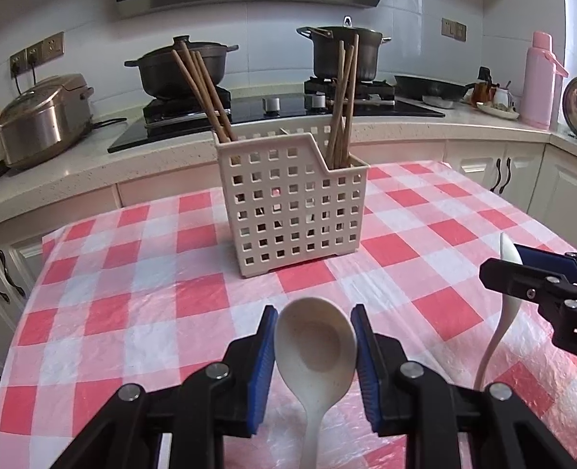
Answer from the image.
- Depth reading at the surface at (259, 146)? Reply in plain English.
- I'd say 249 mm.
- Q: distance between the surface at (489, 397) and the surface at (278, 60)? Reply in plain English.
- It's about 1137 mm.
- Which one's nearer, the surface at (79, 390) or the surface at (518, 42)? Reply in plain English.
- The surface at (79, 390) sits closer.
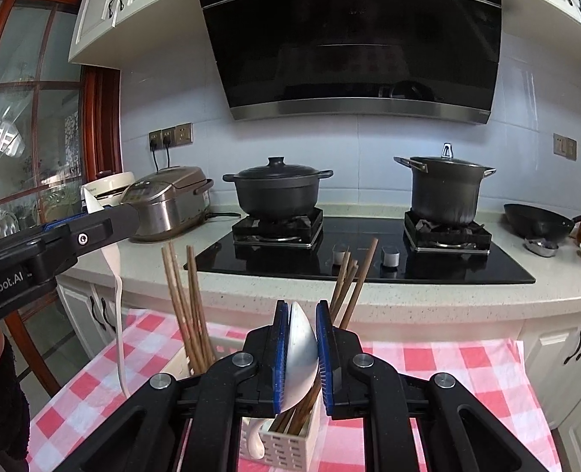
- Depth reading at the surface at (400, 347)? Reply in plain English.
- I'd say 419 mm.
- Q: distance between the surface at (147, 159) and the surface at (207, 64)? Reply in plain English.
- It's about 532 mm.
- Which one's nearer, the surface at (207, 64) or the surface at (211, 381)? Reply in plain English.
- The surface at (211, 381) sits closer.
